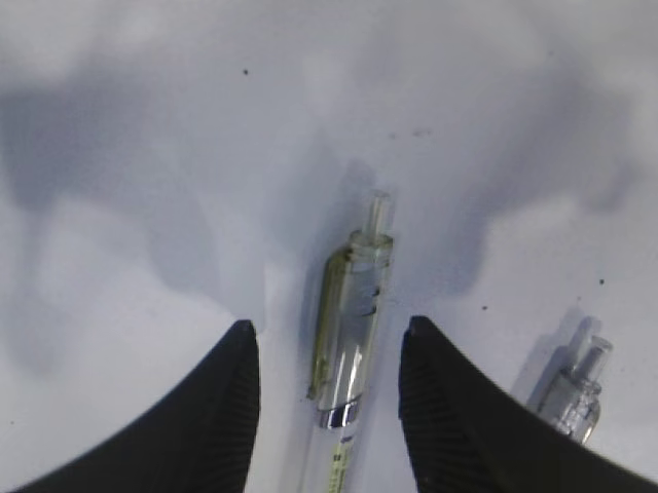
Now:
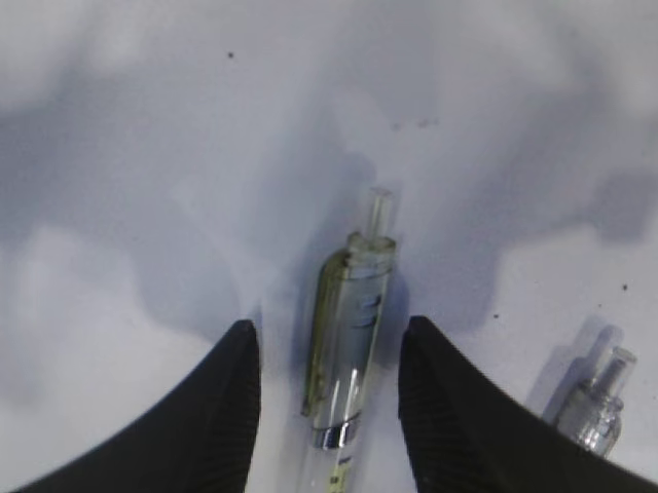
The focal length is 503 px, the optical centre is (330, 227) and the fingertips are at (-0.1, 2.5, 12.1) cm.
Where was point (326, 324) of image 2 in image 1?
[330, 314]
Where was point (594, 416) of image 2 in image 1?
[575, 399]
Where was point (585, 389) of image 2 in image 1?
[567, 375]
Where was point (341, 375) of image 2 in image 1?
[344, 360]
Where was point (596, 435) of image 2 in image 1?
[577, 417]
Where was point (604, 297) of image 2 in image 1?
[582, 291]
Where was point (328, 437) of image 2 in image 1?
[332, 417]
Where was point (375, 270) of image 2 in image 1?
[375, 264]
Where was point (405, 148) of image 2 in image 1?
[401, 155]
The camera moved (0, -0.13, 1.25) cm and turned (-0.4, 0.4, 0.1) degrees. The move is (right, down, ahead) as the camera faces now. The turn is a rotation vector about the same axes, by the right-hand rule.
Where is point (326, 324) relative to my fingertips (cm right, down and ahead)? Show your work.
Same point in image 1: (330, 314)
Lens distortion: small
With the camera's turn undone = (330, 314) rotated by (0.4, -0.4, -0.1) degrees = (327, 310)
Shift in y = 310 − 324 = -14 px
Pixels from centre = 310 − 227 = 83 px
Depth = (focal length × move down − pixels from centre × move ahead) / shift = (503 × (-0.13) − 83 × 1.25) / (-14) = (-65.39 − 103.75) / (-14) = -169.14 / (-14) = 12.1 cm
Right of the camera = (x − centre x) × depth / focal length = (326 − 330) × 12.1 / 503 = -0.1 cm
Down from the camera = (y − centre y) × depth / focal length = (324 − 227) × 12.1 / 503 = 2.3 cm
Offset = (right, down, depth) − fingertips = (-0.1, 2.3, 12.1) − (-0.1, 2.5, 12.1) = (0.0, -0.2, 0.0) cm
Between the fingers? yes
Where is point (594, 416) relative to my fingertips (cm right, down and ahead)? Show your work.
Same point in image 1: (575, 399)
Lens distortion: small
With the camera's turn undone = (575, 399) rotated by (0.4, -0.4, -0.1) degrees = (570, 394)
Shift in x = 570 − 594 = -24 px
Pixels from centre = 570 − 330 = 240 px
Depth = (focal length × move right − pixels from centre × move ahead) / shift = (503 × 0 − 240 × 1.25) / (-24) = (0 − 300) / (-24) = -300 / (-24) = 12.5 cm
Right of the camera = (x − centre x) × depth / focal length = (594 − 330) × 12.5 / 503 = 6.6 cm
Down from the camera = (y − centre y) × depth / focal length = (416 − 227) × 12.5 / 503 = 4.7 cm
Offset = (right, down, depth) − fingertips = (6.6, 4.7, 12.5) − (-0.1, 2.5, 12.1) = (6.7, 2.2, 0.4) cm
Between the fingers? no
